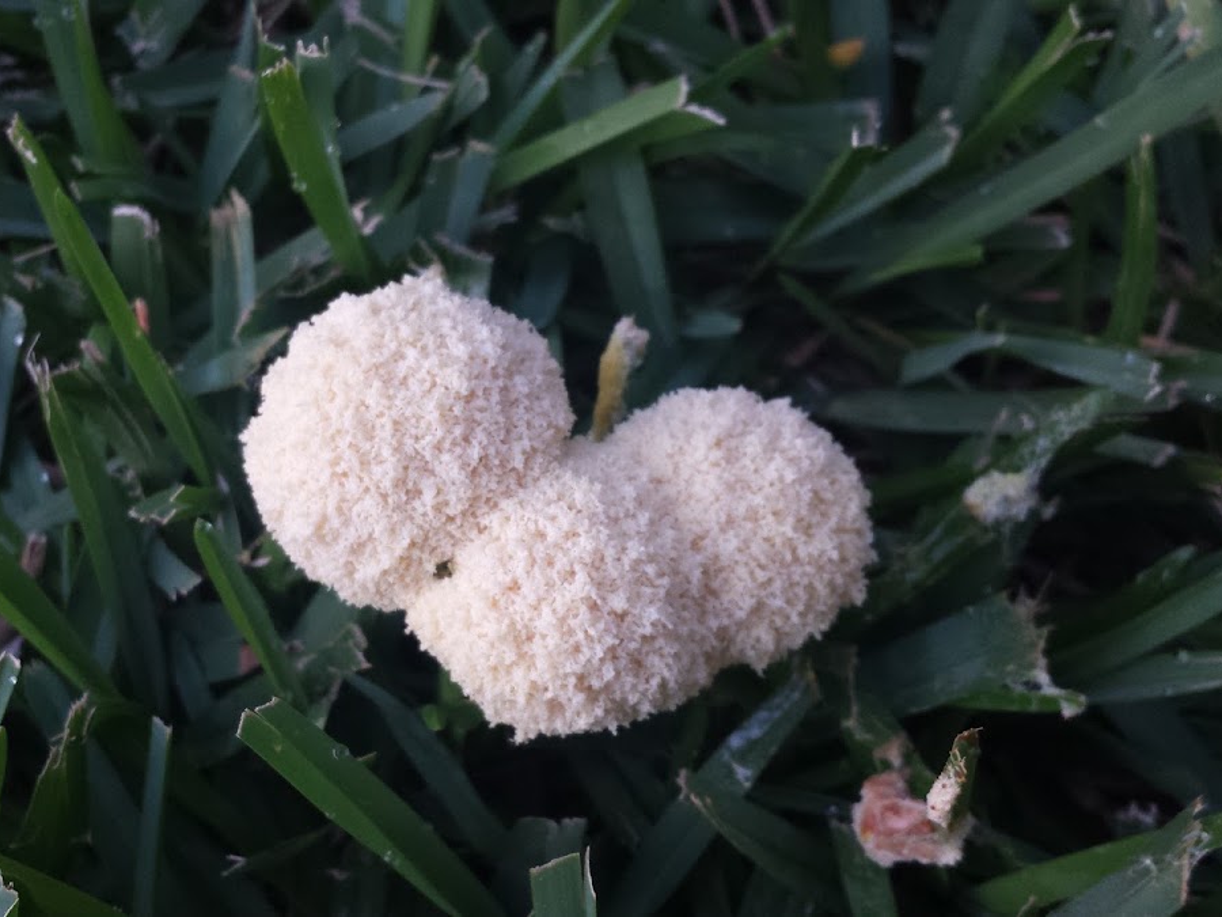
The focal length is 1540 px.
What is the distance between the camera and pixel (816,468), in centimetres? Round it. Approximately 20 centimetres.
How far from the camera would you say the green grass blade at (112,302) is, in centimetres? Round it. Approximately 21 centimetres.
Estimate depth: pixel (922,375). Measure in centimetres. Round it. Approximately 25 centimetres.
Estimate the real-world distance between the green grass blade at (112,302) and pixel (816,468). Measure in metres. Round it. Approximately 0.10 metres.
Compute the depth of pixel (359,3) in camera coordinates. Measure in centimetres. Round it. Approximately 25 centimetres.
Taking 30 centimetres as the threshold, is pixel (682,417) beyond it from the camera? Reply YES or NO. NO.
